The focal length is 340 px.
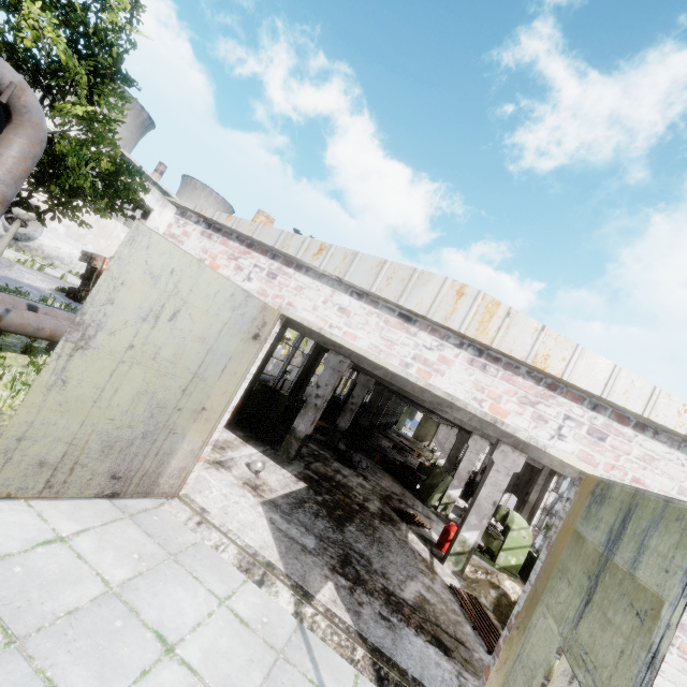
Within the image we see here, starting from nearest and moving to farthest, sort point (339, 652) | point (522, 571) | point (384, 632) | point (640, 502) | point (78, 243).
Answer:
point (640, 502)
point (339, 652)
point (384, 632)
point (522, 571)
point (78, 243)

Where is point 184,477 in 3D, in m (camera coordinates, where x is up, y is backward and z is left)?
(-2.41, -6.19, 2.87)

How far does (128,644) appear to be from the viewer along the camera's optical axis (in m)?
3.57

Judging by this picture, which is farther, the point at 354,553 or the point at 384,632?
the point at 354,553

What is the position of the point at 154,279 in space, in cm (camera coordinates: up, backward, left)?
(87, -467, 257)

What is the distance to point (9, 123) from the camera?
20.4ft

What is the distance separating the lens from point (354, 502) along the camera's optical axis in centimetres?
1097

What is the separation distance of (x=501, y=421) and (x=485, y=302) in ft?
6.15

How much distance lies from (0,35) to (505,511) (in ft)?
60.7

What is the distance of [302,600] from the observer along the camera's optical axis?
5402 millimetres

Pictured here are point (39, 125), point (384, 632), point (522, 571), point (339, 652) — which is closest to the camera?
point (339, 652)

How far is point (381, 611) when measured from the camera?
624 cm

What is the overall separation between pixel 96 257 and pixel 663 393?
22586 millimetres

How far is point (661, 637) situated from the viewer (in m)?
2.38

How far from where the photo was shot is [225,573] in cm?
525

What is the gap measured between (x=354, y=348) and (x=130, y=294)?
11.3 feet

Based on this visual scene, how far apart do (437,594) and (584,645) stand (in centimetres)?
580

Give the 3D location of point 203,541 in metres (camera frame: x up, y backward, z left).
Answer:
(-3.27, -5.67, 2.31)

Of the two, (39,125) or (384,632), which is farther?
(39,125)

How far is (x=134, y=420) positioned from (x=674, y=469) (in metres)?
7.70

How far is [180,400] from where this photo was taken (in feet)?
18.4

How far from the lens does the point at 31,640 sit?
3170 millimetres

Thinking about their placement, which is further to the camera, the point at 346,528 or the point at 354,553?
the point at 346,528
